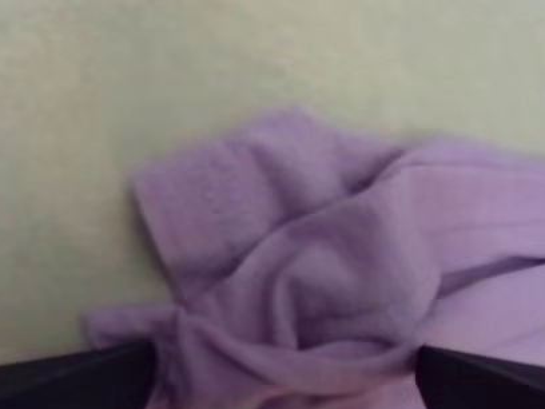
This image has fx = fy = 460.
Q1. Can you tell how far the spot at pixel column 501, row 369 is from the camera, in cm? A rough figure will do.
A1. about 7 cm

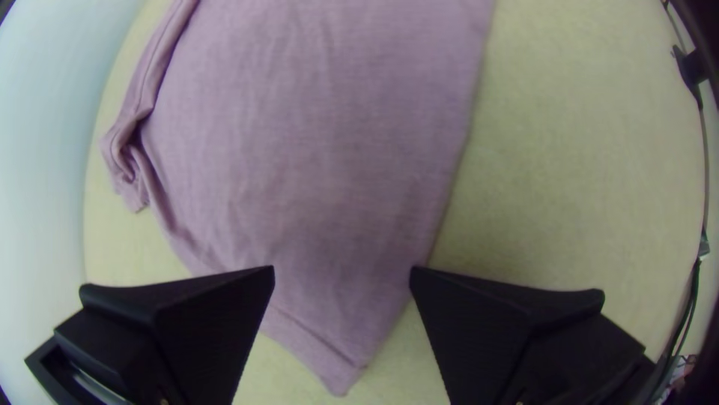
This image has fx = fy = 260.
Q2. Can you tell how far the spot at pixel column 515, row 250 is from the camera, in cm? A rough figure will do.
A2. about 10 cm

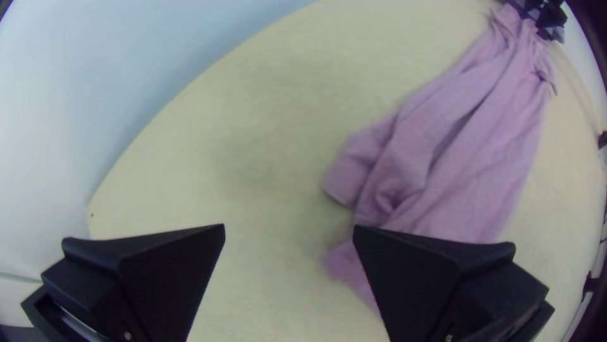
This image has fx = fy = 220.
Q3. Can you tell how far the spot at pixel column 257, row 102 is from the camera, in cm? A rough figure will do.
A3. about 21 cm

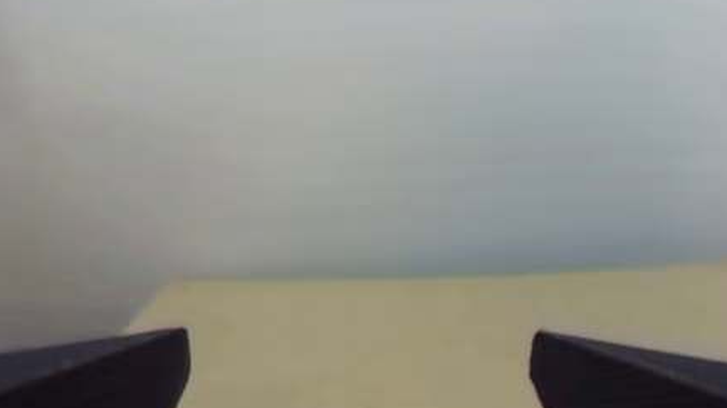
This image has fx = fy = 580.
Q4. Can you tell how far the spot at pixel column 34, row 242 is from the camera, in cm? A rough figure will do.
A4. about 61 cm

